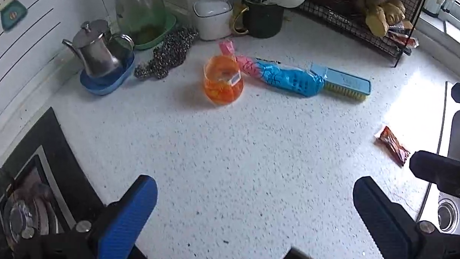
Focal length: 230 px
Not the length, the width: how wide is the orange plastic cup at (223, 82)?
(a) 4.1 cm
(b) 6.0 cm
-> (b) 6.0 cm
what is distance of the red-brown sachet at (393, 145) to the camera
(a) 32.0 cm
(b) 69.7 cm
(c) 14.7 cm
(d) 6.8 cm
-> (a) 32.0 cm
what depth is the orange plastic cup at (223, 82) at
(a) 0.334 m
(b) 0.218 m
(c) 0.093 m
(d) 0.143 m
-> (a) 0.334 m
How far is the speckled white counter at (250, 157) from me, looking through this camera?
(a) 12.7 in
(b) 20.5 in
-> (a) 12.7 in
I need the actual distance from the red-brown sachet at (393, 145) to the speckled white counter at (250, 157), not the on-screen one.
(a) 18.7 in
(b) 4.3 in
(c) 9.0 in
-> (c) 9.0 in
